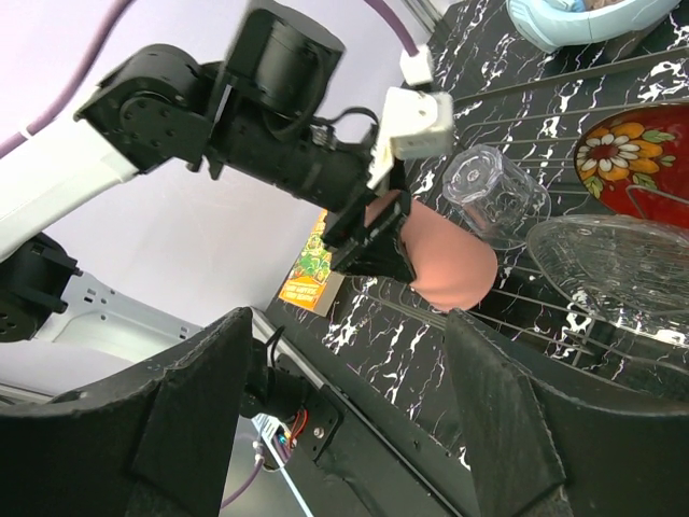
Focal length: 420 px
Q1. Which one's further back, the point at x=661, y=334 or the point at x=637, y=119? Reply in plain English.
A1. The point at x=661, y=334 is further.

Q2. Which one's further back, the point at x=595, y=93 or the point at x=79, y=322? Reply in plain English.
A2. The point at x=595, y=93 is further.

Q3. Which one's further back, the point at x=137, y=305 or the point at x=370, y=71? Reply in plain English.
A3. The point at x=370, y=71 is further.

